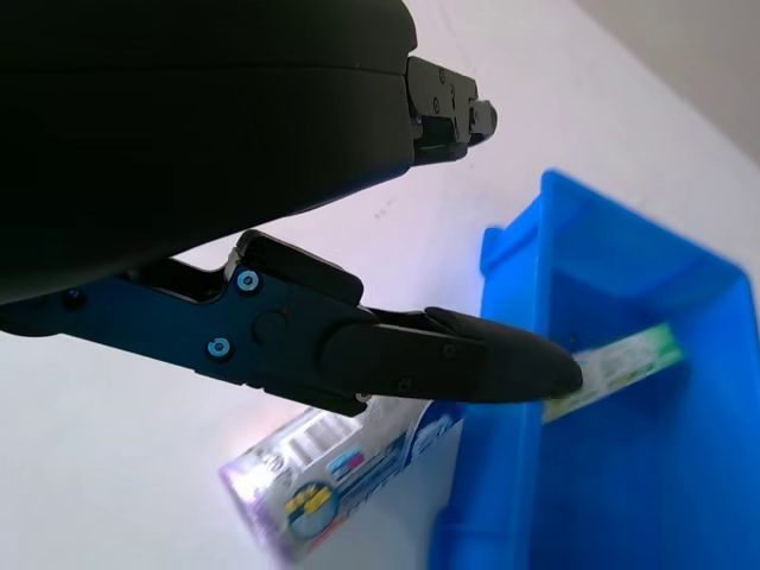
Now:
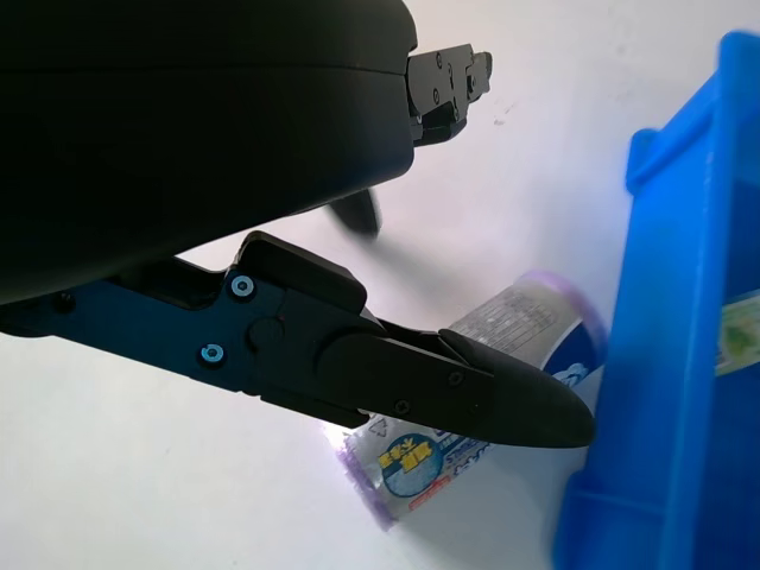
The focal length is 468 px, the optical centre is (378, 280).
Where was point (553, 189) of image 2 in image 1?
[426, 268]
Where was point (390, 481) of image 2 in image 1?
[294, 525]
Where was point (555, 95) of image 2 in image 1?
[427, 191]
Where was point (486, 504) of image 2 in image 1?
[370, 544]
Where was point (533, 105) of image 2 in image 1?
[411, 197]
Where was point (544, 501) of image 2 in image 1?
[418, 537]
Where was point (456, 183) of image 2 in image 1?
[347, 258]
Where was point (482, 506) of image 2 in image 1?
[367, 546]
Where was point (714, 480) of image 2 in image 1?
[544, 506]
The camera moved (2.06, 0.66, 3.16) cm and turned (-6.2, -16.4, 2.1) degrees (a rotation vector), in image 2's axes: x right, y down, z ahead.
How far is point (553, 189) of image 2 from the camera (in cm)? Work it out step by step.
Same point in image 1: (426, 268)
Lens distortion: small
With the camera's turn undone = (426, 268) rotated by (6.2, 16.4, -2.1) degrees = (569, 209)
Shift in y = 209 − 189 = 20 px
Pixels from centre = 209 − 280 = -71 px
Depth = (focal length × move down − pixels from centre × move ahead) ÷ shift = (468 × 0.66 − (-71) × 3.16) ÷ 20 = (308.88 − (-224.36)) ÷ 20 = 533.24 ÷ 20 = 26.7 cm
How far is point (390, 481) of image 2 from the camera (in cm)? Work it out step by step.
Same point in image 1: (294, 525)
Lens distortion: small
With the camera's turn undone = (294, 525) rotated by (6.2, 16.4, -2.1) degrees = (438, 462)
Shift in x = 438 − 390 = 48 px
Pixels from centre = 438 − 378 = 60 px
Depth = (focal length × move right − pixels from centre × move ahead) ÷ shift = (468 × 2.06 − 60 × 3.16) ÷ 48 = (964.08 − 189.6) ÷ 48 = 774.48 ÷ 48 = 16.1 cm
